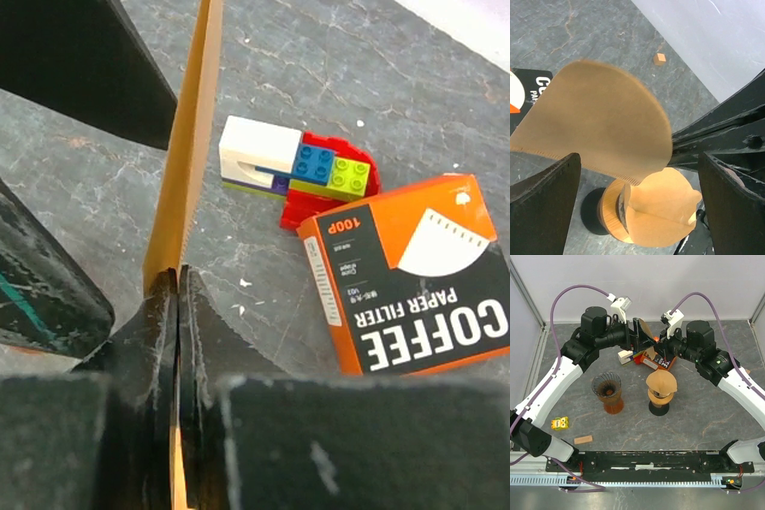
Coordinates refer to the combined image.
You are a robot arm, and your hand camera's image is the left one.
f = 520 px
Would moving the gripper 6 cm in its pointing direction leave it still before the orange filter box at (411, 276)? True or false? true
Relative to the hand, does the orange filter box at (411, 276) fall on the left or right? right
